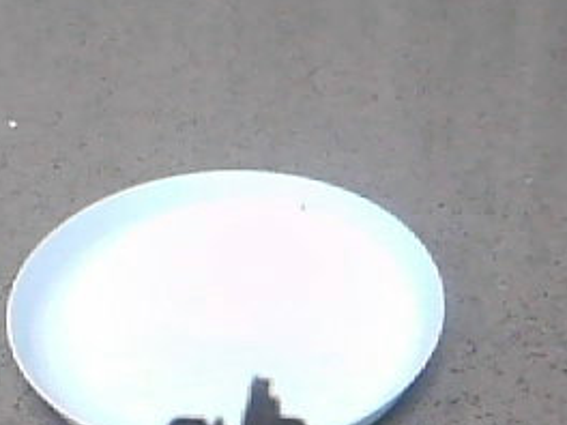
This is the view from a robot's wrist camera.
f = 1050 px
Work out how far the spot at <424, 380> is from the camera's viewpoint.
[A] 0.222 meters [B] 0.058 meters [C] 0.113 meters [D] 0.434 meters
Answer: D
Does the spot at <458, 189> sit beyond the 0.35 meters mark from the camera?
[A] Yes [B] No
Answer: A
hey which is further back, the spot at <121, 196> or the spot at <144, 387>
[A] the spot at <121, 196> [B] the spot at <144, 387>
Answer: A
